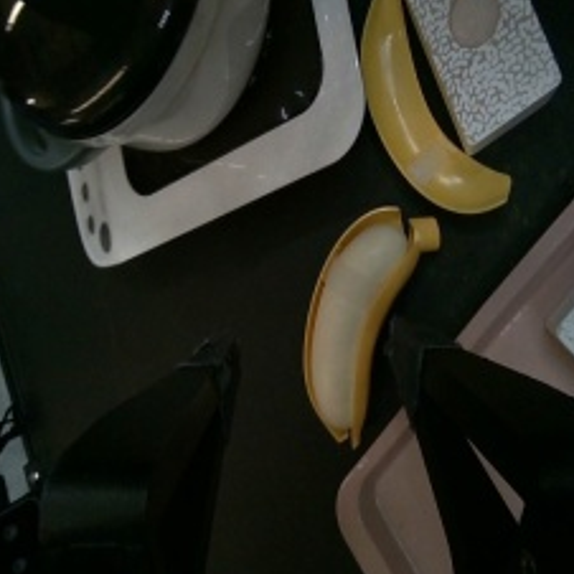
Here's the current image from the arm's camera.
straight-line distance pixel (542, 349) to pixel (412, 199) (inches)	2.9
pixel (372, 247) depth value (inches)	7.2
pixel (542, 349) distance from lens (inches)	6.6
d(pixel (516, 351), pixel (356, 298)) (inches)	2.8
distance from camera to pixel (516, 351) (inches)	6.8
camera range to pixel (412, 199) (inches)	7.4
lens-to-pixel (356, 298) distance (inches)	7.2
